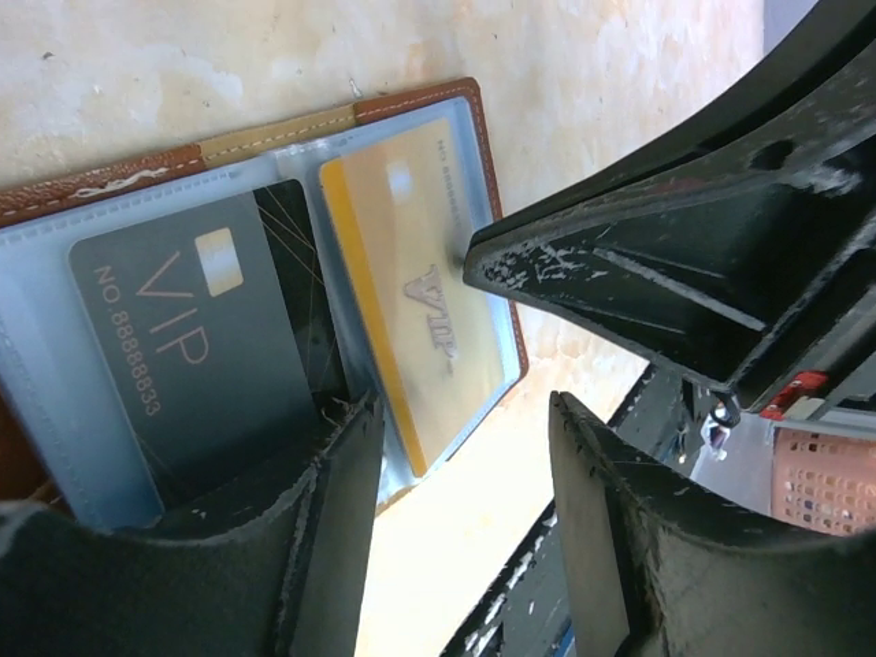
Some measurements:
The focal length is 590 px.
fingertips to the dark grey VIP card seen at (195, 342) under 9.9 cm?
yes
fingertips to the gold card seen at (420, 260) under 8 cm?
yes
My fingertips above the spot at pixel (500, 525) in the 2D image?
yes
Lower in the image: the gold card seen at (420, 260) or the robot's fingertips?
the robot's fingertips
